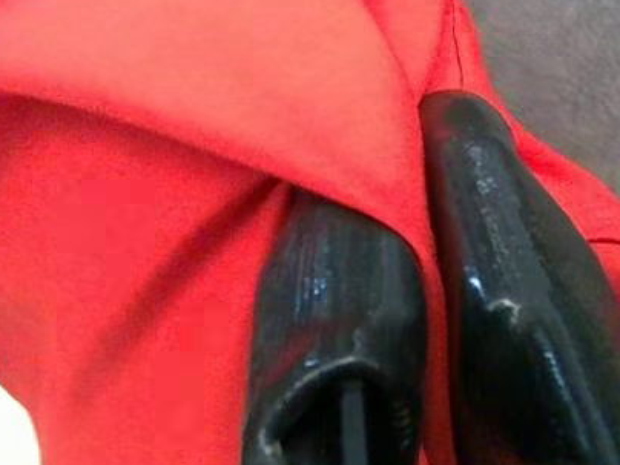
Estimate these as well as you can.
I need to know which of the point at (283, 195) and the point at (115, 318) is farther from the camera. point at (115, 318)
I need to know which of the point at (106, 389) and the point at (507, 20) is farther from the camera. point at (507, 20)
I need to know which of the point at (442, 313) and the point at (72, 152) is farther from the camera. point at (72, 152)
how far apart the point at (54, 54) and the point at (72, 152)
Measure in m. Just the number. 0.017
